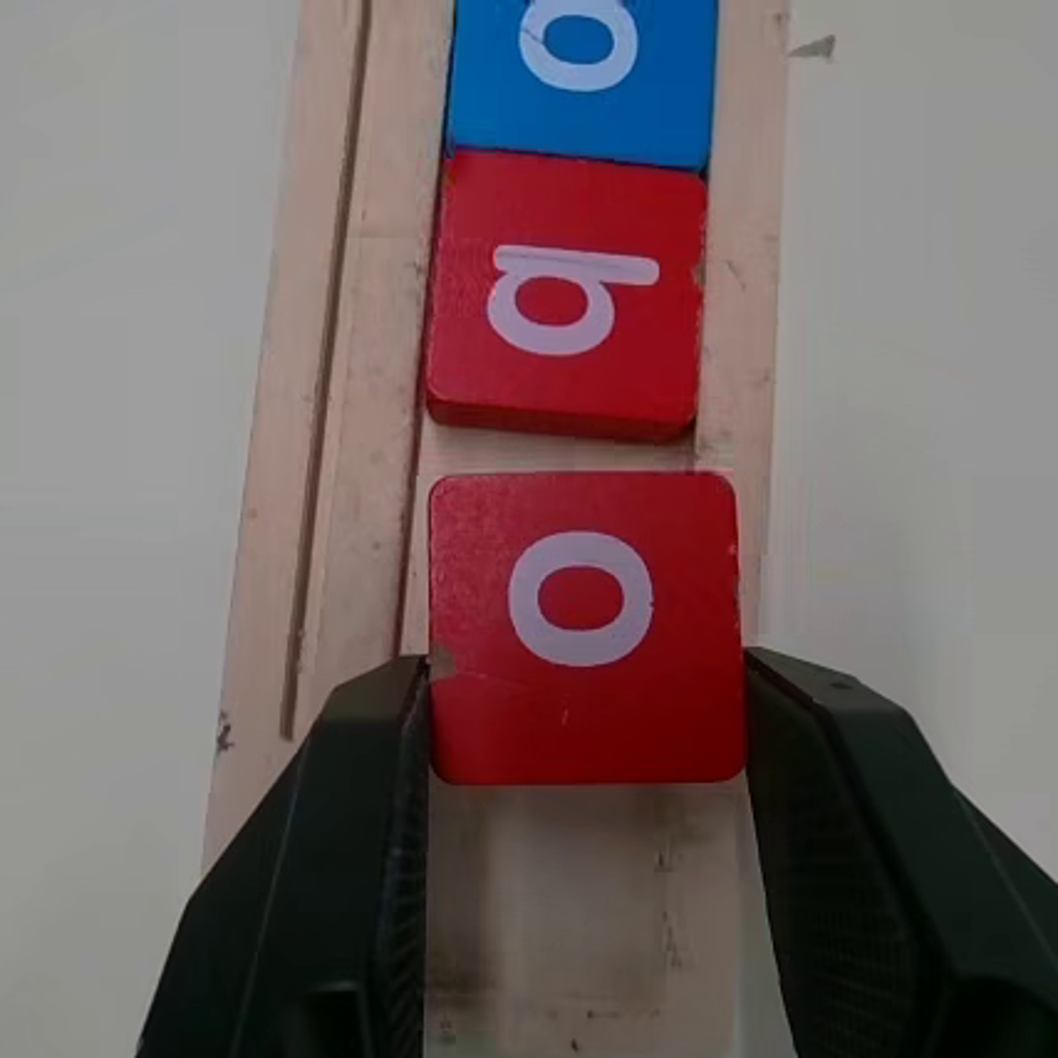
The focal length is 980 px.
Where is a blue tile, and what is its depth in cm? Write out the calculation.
Position in the image: (630, 92)
Edges: (452, 84), (712, 84)
Size in the image = 712 − 452 = 260 px
Real size ≈ 3.0 cm
Depth = focal length × real size / size in the image = 980 × 3.0 / 260 = 11.3 cm
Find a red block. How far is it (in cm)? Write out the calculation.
Position in the image: (585, 645)
Edges: (584, 473), (589, 780)
Size in the image = √((589 − 584)² + (780 − 473)²) = 307 px
Real size ≈ 2.9 cm
Depth = focal length × real size / size in the image = 980 × 2.9 / 307 = 9.3 cm
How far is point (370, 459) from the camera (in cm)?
11.3
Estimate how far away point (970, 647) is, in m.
0.118
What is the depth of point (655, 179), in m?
0.111
